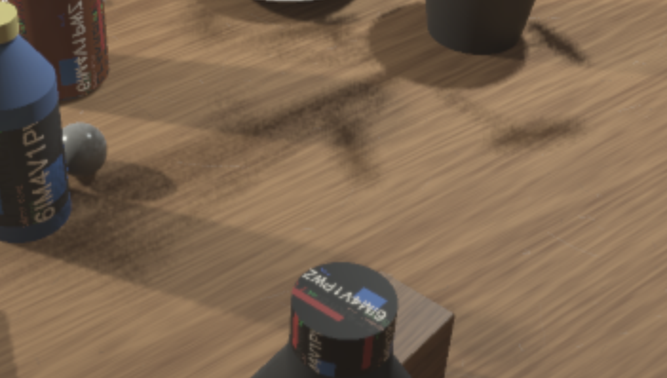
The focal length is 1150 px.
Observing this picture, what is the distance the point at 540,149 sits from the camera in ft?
2.918

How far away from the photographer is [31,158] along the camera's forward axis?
0.737 m

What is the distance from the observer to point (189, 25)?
0.998 metres

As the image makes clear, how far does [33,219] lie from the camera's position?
769mm

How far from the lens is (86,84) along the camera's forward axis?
0.900 metres

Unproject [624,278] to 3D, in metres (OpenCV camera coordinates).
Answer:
(0.194, 0.060, 0.787)

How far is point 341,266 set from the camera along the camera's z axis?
1.095ft

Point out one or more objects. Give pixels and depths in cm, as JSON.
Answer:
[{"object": "ball", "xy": [84, 149], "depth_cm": 80.9}]

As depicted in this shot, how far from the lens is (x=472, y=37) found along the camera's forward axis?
96.9 cm

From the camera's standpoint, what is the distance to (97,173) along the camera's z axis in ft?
2.753
